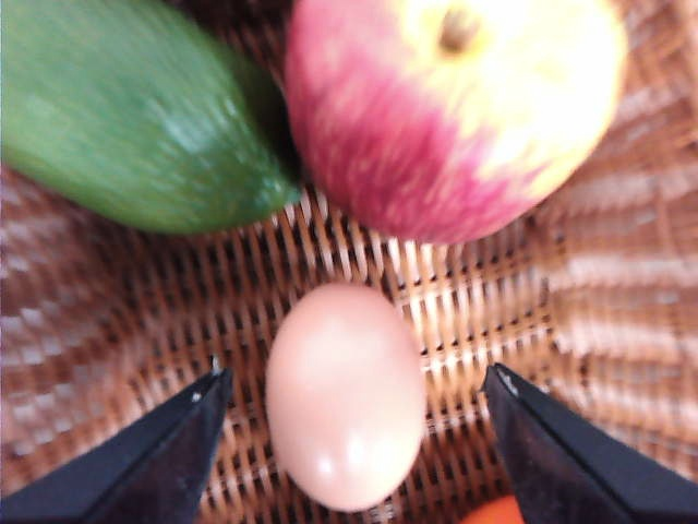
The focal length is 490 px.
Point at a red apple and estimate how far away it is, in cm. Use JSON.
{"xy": [442, 115], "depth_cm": 8.4}
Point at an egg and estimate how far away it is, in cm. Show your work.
Location: (345, 377)
Edge pixels: (266, 397), (424, 397)
Apparent span = 424 − 266 = 158 px
Real span ≈ 4.1 cm
Depth = focal length × real span ÷ apparent span = 490 × 4.1 ÷ 158 = 12.7 cm
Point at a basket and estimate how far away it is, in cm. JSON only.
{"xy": [578, 297], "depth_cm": 15.0}
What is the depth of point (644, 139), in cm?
12.1
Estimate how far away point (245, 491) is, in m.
0.16
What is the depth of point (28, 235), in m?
0.13
